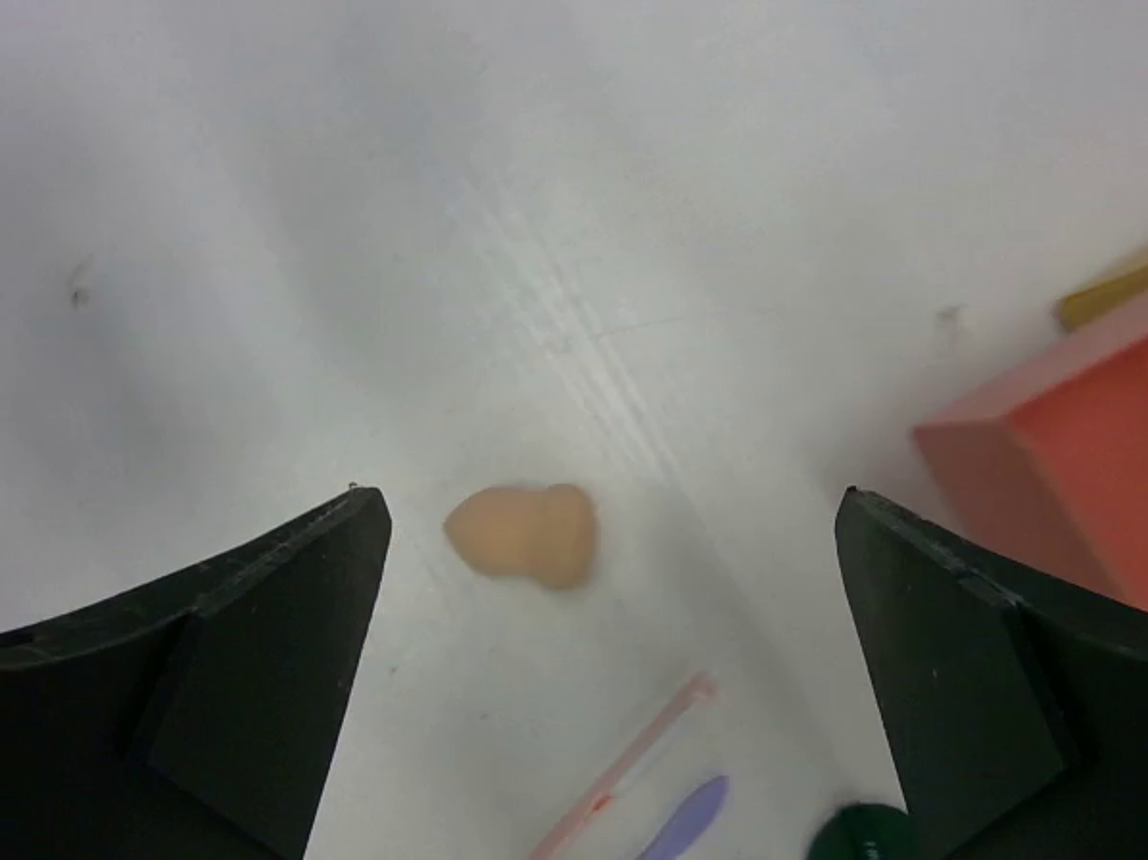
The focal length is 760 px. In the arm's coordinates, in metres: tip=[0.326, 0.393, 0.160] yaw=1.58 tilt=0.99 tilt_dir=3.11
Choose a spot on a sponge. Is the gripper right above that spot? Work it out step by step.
Sponge: at (523, 532)
Where the gripper would land: (592, 499)
Offset right in the picture ≈ -0.025 m
Offset up in the picture ≈ -0.012 m
Picture right, in the arm's axes = (cos(yaw), sin(yaw)) = (cos(1.58), sin(1.58)) = (-0.009, 1.000)
Picture up, in the arm's axes = (-sin(yaw), cos(yaw)) = (-1.000, -0.009)
Move = offset right · picture right + offset up · picture up = -0.025 · (-0.009, 1.000) + (-0.012) · (-1.000, -0.009) = (0.012, -0.025) m
New position = tip + move = (0.326, 0.393) + (0.012, -0.025) = (0.338, 0.368) m
Distance to move = √(0.012² + (-0.025)²) = 0.028 m
Lined up (within 0.02 m)? 0.028 ≥ 0.02, so no
